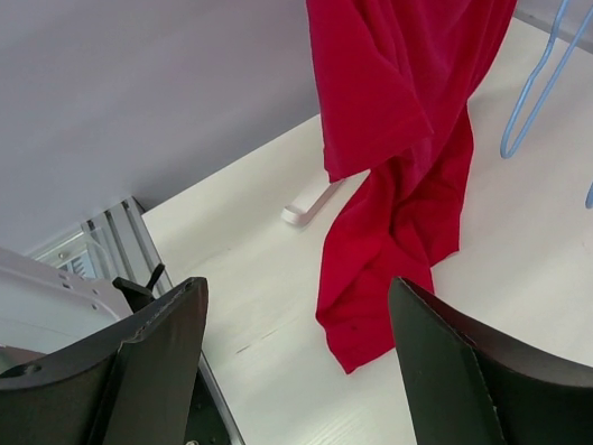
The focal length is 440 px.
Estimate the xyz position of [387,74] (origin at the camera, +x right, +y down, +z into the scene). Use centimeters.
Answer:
(6.4, -10.5, 31.1)

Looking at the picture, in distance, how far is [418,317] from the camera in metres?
0.114

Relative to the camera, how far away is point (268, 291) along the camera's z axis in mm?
537

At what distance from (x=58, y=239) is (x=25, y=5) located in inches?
13.07

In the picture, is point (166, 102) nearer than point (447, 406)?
No

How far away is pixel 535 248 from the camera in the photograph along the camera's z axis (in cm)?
49.5

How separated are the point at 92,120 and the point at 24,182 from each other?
4.98 inches

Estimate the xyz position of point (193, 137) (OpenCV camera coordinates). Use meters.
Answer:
(-0.157, -0.130, 0.674)

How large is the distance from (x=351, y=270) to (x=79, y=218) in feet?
1.408

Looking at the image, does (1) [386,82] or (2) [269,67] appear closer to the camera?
(1) [386,82]

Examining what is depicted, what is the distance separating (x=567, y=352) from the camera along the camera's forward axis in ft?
1.390

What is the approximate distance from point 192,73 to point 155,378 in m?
0.573

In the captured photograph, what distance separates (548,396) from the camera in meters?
0.054

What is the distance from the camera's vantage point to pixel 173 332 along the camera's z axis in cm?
11.0

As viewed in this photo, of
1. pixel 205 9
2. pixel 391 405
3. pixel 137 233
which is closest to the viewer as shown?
pixel 391 405

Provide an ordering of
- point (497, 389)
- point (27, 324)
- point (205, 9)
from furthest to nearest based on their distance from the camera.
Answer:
point (205, 9)
point (27, 324)
point (497, 389)

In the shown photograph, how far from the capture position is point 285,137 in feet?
2.273

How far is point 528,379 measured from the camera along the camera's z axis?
0.207ft

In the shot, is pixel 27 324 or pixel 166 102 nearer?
pixel 27 324

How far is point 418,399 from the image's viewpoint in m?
0.115

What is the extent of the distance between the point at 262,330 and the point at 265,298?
4.0 centimetres

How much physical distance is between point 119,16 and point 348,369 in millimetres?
476

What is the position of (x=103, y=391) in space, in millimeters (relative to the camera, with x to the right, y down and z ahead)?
(-32, 28, 73)
